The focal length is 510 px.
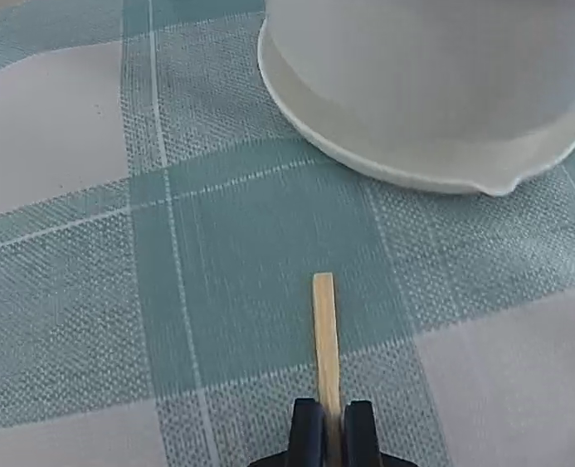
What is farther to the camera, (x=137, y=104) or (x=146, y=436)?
(x=137, y=104)

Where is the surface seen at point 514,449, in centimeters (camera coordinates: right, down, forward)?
(5.9, 5.6, 11.6)

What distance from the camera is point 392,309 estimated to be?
0.448ft

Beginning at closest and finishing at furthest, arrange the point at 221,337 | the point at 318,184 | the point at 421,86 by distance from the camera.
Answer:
the point at 421,86 → the point at 221,337 → the point at 318,184

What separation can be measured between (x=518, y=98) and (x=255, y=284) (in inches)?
3.34

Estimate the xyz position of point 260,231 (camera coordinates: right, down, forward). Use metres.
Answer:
(-0.008, -0.001, 0.149)

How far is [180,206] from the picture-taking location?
6.07 inches

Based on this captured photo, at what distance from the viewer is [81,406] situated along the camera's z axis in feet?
0.41

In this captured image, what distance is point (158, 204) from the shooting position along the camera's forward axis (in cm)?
15.5

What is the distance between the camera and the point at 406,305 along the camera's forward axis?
0.14 meters

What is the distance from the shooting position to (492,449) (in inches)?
4.58

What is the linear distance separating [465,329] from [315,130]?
2.78 inches

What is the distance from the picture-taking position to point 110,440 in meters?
0.12

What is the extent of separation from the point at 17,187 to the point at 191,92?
0.228 ft

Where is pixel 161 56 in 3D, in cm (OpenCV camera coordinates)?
(-4.9, -6.9, 18.7)

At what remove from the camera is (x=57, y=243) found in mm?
150

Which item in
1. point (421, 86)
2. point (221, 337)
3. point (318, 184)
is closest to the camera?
point (421, 86)

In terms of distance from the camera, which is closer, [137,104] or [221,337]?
[221,337]

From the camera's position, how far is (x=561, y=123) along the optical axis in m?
0.14

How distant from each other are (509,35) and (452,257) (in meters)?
0.07

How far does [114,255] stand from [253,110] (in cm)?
6.7

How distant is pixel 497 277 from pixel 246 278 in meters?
0.07
